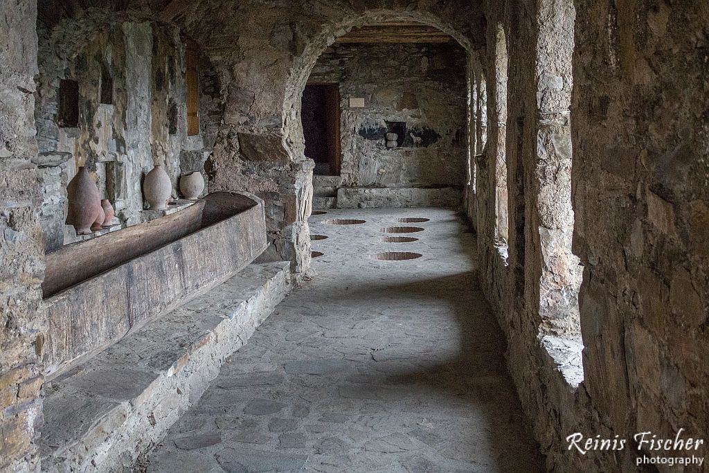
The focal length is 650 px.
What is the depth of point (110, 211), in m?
6.250
